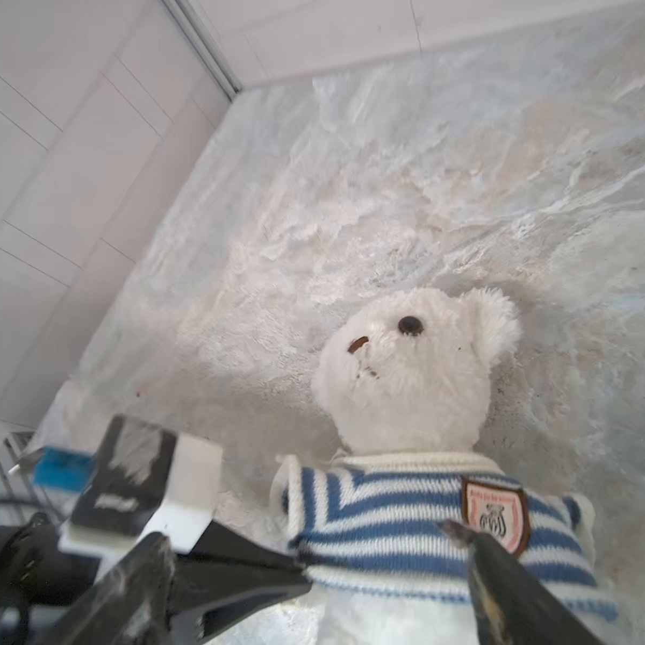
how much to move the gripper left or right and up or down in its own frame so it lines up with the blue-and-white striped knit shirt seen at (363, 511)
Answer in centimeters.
Right 3.1 centimeters and down 8.0 centimeters.
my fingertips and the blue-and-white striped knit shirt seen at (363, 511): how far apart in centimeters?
11.8 centimeters.
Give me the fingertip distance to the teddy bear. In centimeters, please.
13.7 centimeters.
